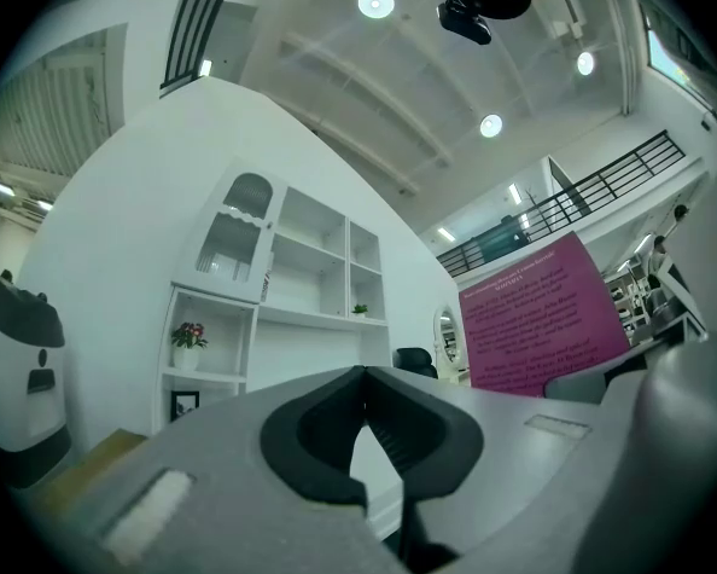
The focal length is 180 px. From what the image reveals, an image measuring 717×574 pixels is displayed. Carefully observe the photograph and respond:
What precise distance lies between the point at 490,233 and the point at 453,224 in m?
1.389

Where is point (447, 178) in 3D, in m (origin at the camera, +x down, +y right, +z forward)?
(-3.379, 2.765, 4.813)

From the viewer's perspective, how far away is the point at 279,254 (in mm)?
869

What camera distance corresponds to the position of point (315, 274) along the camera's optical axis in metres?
1.084

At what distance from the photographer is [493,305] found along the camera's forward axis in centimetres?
18.8

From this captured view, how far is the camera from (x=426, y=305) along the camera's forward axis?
1.804 meters

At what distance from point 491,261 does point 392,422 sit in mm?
4639

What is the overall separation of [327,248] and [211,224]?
0.698m

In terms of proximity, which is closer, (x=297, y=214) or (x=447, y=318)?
(x=297, y=214)

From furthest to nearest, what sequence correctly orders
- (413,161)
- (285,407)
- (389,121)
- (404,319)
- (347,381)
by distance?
(413,161)
(389,121)
(404,319)
(347,381)
(285,407)

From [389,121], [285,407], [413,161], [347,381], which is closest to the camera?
[285,407]

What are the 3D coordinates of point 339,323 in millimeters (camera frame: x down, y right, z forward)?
(182, -93, 899)

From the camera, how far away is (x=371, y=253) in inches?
49.65

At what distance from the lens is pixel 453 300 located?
2300 millimetres

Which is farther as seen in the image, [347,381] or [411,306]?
[411,306]

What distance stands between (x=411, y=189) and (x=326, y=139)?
290.3 cm

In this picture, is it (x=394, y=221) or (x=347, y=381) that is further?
(x=394, y=221)

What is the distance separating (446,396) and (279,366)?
891mm

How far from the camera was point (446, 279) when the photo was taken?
7.849ft

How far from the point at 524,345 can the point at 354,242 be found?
1.205 m

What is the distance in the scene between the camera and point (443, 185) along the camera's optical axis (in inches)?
193.74

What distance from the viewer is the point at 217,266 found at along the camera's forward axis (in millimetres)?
529

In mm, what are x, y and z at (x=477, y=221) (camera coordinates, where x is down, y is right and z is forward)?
(-1908, 3508, 4623)
